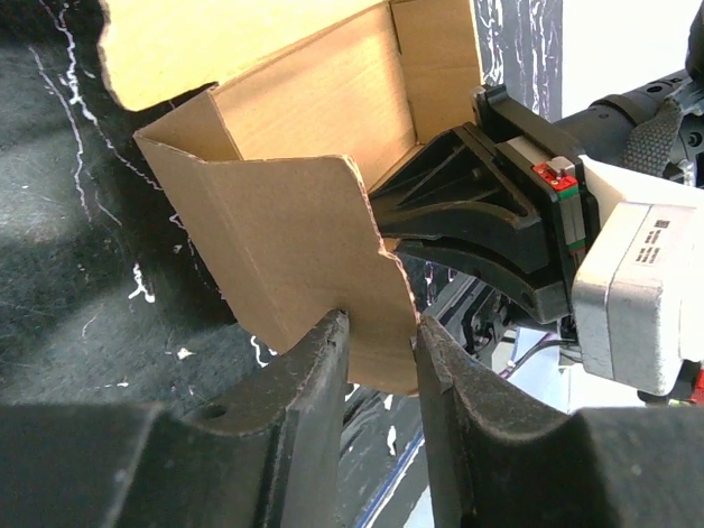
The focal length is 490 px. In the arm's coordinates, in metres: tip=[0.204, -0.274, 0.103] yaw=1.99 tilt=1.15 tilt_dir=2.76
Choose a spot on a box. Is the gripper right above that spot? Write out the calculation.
Box: pixel (342, 68)
Going straight down, the gripper lands at: (271, 300)
Error right in the picture ≈ 0.094 m
Error up in the picture ≈ 0.098 m
Picture right, in the arm's axes = (cos(yaw), sin(yaw)) = (cos(1.99), sin(1.99)) = (-0.407, 0.913)
Picture up, in the arm's axes = (-sin(yaw), cos(yaw)) = (-0.913, -0.407)
Move = error right · picture right + error up · picture up = 0.094 · (-0.407, 0.913) + 0.098 · (-0.913, -0.407) = (-0.128, 0.046) m
Goal = tip + move = (0.204, -0.274) + (-0.128, 0.046) = (0.076, -0.228) m
Distance to move = √((-0.128)² + 0.046²) = 0.136 m
Lined up (within 0.02 m)? 0.136 ≥ 0.02, so no
